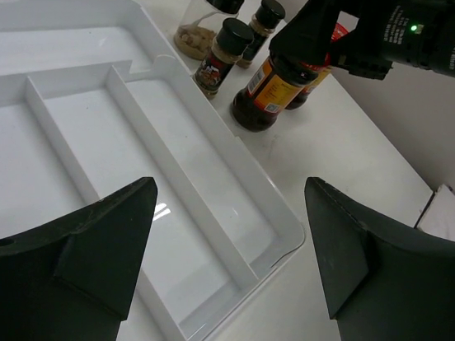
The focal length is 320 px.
**6 centimeters wide hole, the black knob lid @ [235, 35] pass or not
A) No
B) Yes**
B)

**How far is the black knob lid @ [235, 35] located from the white divided tray @ [94, 107]?
A) 11.9 centimeters
B) 17.1 centimeters**
B)

**What's the range from the camera to the white divided tray @ [94, 107]?
A) 33.1 centimeters
B) 19.2 centimeters
C) 57.3 centimeters**
A)

**How much distance separates the camera from the black knob lid @ [235, 35]?
A) 67.2 centimeters
B) 35.9 centimeters**
B)

